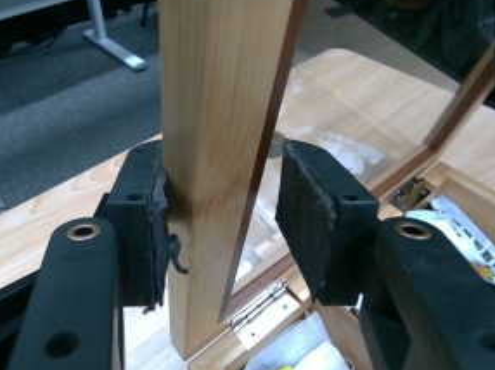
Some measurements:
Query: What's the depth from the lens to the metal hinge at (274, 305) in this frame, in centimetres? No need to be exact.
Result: 19 cm.
